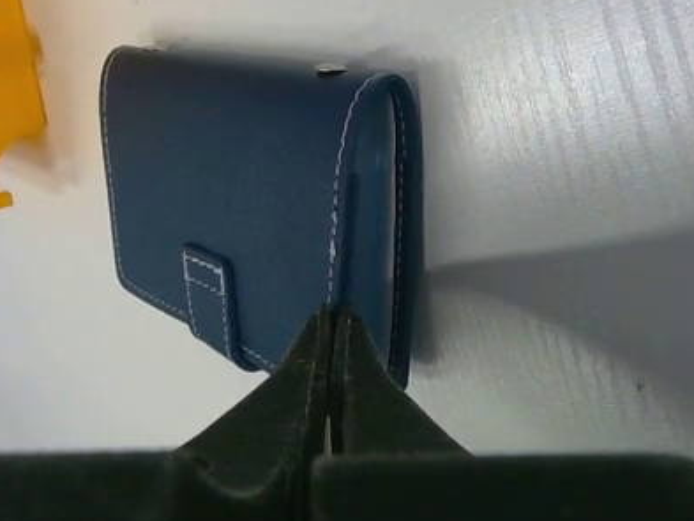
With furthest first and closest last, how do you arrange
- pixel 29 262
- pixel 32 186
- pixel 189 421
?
pixel 29 262 → pixel 32 186 → pixel 189 421

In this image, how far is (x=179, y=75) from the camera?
0.176 metres

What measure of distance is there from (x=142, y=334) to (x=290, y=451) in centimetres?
21.5

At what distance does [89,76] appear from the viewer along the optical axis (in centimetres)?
24.3

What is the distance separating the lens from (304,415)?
0.092 m

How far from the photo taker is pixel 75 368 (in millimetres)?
349

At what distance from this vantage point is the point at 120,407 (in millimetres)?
321

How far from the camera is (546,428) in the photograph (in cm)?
15.0

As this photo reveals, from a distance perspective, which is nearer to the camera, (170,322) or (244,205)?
(244,205)

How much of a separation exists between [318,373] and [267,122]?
0.066 metres

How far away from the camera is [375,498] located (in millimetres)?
33

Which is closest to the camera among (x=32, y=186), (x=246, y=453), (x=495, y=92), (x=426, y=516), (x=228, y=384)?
(x=426, y=516)

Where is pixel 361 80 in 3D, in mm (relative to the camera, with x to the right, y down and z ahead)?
(3, -36, 137)

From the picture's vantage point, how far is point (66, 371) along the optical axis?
358 millimetres

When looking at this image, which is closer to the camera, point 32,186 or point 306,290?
point 306,290

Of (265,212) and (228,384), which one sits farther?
(228,384)

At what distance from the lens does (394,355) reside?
0.162m

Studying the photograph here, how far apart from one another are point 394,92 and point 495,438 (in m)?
0.082

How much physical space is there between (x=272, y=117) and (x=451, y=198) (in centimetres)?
4.2

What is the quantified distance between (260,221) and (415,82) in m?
0.047

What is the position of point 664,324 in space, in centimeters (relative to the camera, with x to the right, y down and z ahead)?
(5.7, 1.1, 12.3)

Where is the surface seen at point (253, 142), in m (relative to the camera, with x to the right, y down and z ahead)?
(-0.021, -0.027, 0.156)

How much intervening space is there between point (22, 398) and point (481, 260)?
37.6cm
